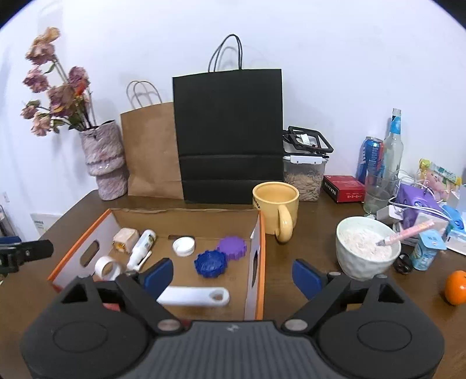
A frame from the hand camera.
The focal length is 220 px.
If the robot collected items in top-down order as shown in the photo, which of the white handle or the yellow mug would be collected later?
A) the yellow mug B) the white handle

B) the white handle

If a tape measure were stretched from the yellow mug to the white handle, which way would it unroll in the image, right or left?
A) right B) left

B) left

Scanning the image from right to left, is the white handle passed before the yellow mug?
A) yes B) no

B) no

